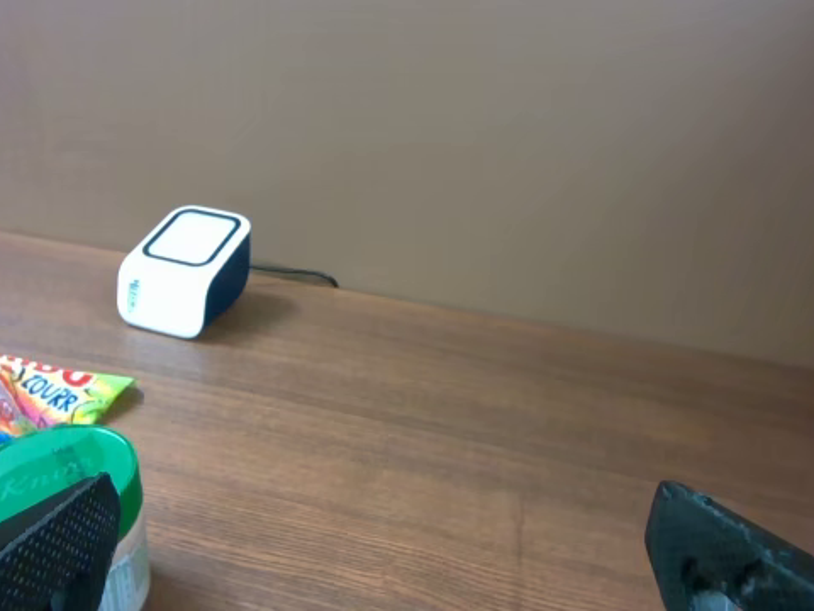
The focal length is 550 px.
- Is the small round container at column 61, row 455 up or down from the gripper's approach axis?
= down
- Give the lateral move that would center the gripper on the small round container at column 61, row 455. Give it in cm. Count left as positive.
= +14.0
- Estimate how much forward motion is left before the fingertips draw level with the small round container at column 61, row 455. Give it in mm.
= 114
